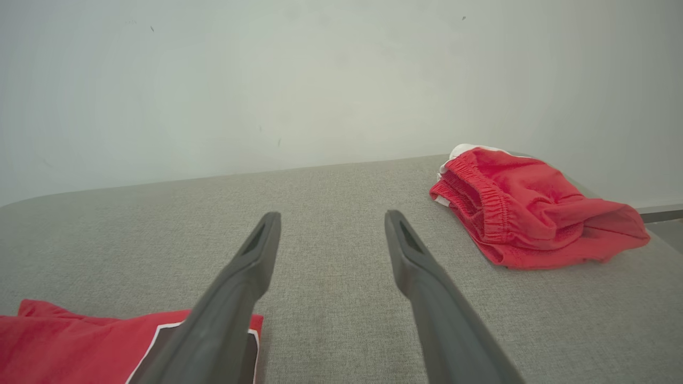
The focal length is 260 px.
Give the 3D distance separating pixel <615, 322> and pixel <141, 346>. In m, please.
around 0.321 metres
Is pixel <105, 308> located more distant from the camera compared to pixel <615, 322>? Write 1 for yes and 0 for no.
1
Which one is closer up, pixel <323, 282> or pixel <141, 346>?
pixel <141, 346>
